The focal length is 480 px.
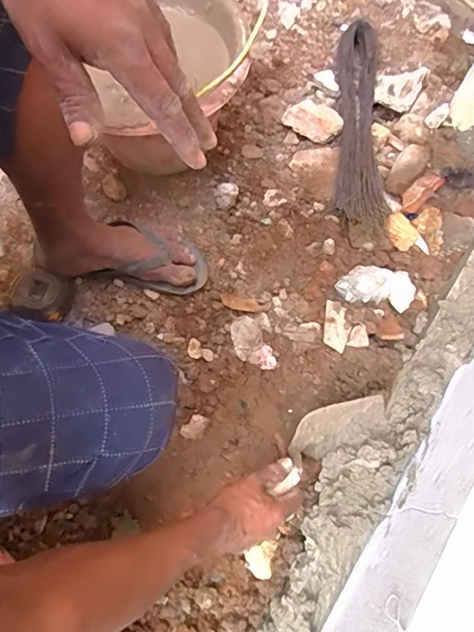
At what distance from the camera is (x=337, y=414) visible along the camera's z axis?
2.082 ft

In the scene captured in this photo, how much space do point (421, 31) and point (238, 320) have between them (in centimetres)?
78.0

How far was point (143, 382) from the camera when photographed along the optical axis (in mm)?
395

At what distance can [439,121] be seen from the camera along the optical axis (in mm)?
874

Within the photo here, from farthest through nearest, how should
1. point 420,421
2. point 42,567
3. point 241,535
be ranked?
point 420,421, point 241,535, point 42,567

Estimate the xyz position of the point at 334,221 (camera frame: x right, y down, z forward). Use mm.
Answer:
(169, -164, 825)

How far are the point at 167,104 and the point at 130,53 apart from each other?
1.33 inches

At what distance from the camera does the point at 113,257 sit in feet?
2.272

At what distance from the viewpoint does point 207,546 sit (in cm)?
47.5

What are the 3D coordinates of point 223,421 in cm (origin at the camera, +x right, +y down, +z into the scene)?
(-2.0, 15.4, 69.3)

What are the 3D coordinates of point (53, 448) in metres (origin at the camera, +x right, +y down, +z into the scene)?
(-0.140, 0.101, 0.364)

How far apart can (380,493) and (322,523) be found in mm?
87

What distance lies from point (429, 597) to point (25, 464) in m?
0.365

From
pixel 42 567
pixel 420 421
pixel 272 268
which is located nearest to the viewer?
pixel 42 567

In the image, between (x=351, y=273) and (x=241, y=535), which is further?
(x=351, y=273)

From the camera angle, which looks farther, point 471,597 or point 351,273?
point 351,273

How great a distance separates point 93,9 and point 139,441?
11.77 inches

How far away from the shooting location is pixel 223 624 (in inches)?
23.47

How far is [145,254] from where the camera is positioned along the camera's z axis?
0.709 meters

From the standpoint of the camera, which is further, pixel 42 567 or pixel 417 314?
pixel 417 314

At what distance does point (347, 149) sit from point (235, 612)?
74.5 centimetres

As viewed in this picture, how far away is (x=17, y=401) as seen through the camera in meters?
0.362

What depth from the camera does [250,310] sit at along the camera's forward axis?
2.446 feet
